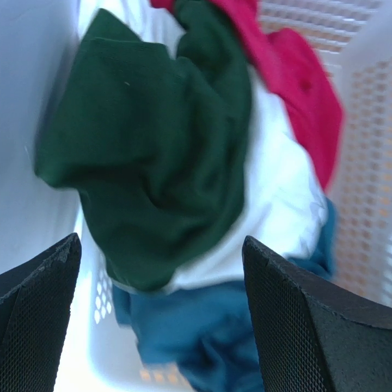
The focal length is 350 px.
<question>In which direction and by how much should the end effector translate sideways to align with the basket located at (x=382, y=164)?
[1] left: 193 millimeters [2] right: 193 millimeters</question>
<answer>2</answer>
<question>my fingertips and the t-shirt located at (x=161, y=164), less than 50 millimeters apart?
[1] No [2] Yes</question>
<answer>1</answer>
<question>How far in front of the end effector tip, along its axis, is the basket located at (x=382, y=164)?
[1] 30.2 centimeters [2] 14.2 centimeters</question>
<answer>2</answer>
